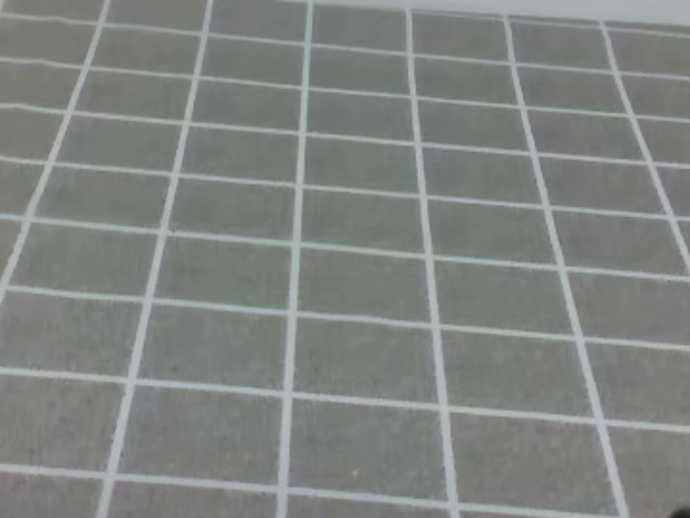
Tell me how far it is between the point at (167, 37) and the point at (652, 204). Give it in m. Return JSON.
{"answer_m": 0.222}
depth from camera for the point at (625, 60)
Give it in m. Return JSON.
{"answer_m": 0.554}
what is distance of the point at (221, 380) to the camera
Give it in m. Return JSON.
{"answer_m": 0.353}
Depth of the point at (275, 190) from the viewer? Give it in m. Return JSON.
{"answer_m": 0.437}
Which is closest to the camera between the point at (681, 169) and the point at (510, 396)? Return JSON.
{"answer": "point at (510, 396)"}
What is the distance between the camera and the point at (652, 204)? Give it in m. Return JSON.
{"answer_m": 0.460}
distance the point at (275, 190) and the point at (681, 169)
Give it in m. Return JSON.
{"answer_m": 0.168}
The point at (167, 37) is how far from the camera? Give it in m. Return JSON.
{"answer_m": 0.523}
